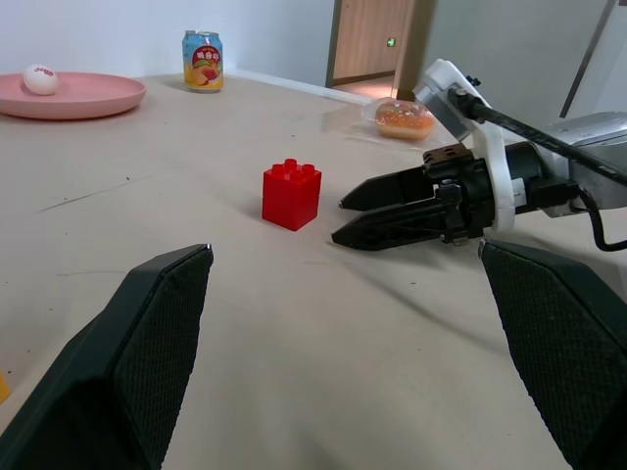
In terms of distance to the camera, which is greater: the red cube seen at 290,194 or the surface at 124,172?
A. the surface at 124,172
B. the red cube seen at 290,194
A. the surface at 124,172
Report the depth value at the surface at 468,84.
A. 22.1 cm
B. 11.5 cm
A. 22.1 cm
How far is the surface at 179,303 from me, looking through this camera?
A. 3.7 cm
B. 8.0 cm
B. 8.0 cm
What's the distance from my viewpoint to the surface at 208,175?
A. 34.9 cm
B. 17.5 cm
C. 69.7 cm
A. 34.9 cm
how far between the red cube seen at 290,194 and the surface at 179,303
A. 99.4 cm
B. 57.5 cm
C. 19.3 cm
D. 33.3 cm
C. 19.3 cm
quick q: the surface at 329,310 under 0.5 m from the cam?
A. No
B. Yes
B. Yes
